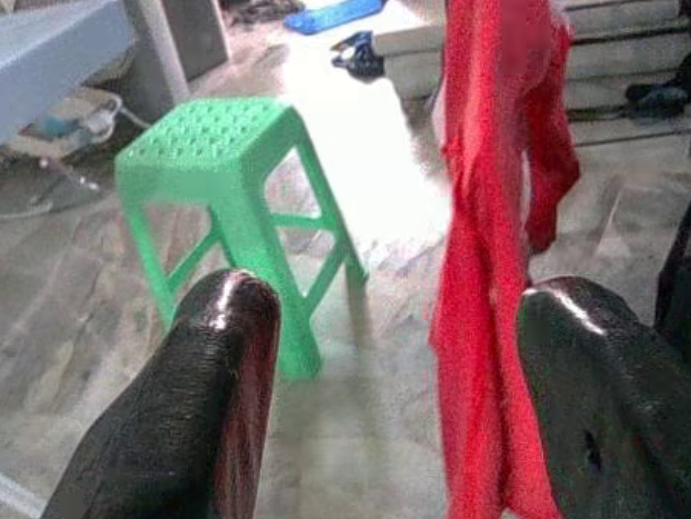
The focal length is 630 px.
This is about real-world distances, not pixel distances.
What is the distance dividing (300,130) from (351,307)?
36.1 cm

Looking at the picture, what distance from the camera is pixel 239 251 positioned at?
101.9 centimetres

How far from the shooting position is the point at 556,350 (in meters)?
0.09

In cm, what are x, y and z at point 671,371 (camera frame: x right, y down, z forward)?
(3.6, 1.3, 6.8)

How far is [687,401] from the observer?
64mm

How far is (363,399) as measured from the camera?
41.40 inches

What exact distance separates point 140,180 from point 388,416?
549 millimetres

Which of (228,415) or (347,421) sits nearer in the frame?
(228,415)

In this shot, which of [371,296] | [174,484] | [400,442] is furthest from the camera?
[371,296]

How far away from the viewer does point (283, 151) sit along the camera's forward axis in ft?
3.46

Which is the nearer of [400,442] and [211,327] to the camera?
[211,327]

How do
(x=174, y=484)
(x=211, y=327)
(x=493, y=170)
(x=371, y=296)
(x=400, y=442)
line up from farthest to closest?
1. (x=371, y=296)
2. (x=400, y=442)
3. (x=493, y=170)
4. (x=211, y=327)
5. (x=174, y=484)

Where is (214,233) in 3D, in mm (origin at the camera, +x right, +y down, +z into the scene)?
(-275, -54, 1328)

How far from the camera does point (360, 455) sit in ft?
3.18

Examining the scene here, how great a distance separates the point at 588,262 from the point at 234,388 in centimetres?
120.9

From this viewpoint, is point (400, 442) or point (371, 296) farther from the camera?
point (371, 296)

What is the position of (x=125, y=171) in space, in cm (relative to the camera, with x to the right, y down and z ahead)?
(-35.2, -14.0, 101.2)

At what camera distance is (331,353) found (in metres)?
1.15

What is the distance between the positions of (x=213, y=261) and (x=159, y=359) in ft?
4.51

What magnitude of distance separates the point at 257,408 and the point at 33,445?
1204 mm

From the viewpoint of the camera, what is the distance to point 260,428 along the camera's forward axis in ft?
0.30

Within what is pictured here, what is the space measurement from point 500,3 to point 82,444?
0.36 meters

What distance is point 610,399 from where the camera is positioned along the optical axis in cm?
6.9
